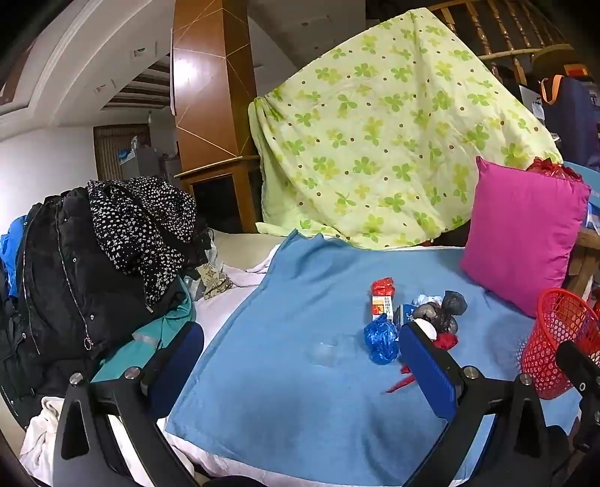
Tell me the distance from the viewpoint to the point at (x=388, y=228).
97.4 centimeters.
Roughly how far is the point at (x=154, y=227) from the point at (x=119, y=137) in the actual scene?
425.2 centimeters.
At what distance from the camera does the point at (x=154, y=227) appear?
65.6 centimeters.
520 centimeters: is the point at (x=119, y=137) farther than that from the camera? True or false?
False.
